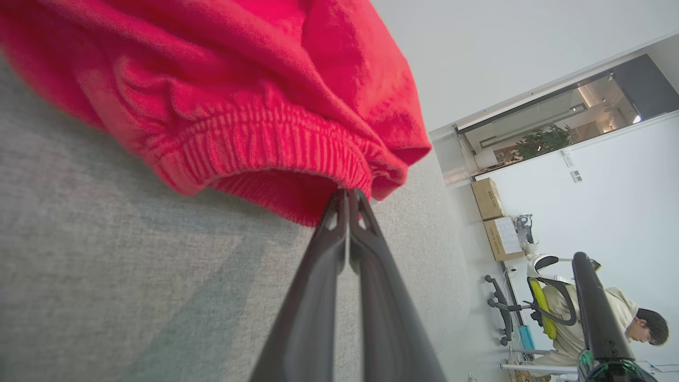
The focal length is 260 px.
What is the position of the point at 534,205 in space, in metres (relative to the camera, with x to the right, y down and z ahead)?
(2.277, 0.239, 2.973)

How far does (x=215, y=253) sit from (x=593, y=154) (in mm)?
3937

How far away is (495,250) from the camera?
2996 mm

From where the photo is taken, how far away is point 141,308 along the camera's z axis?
0.08 m

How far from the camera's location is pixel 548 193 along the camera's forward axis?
2.93 m

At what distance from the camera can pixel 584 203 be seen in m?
2.73

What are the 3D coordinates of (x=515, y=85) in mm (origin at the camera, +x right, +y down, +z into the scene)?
(621, -352, 899)

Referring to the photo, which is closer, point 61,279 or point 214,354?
point 61,279

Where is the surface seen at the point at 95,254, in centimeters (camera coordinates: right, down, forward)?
(-7.1, 2.0, 7.2)

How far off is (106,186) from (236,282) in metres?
0.06

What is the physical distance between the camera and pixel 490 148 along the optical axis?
383.1 centimetres

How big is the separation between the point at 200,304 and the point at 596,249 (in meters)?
3.76

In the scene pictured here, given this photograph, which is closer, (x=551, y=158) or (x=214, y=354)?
(x=214, y=354)

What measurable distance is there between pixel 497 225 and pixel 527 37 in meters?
2.77

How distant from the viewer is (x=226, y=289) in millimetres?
102

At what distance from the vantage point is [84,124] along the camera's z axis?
7.7cm

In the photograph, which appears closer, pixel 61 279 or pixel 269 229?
pixel 61 279

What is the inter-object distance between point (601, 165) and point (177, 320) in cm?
393.4

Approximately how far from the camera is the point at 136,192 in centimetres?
8.4

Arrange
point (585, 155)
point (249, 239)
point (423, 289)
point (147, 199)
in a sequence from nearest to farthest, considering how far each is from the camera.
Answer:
point (147, 199)
point (249, 239)
point (423, 289)
point (585, 155)

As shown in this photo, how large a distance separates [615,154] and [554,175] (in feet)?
2.00

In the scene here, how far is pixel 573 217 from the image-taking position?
2.76m

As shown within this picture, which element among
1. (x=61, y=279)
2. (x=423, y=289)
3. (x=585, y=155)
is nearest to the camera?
(x=61, y=279)
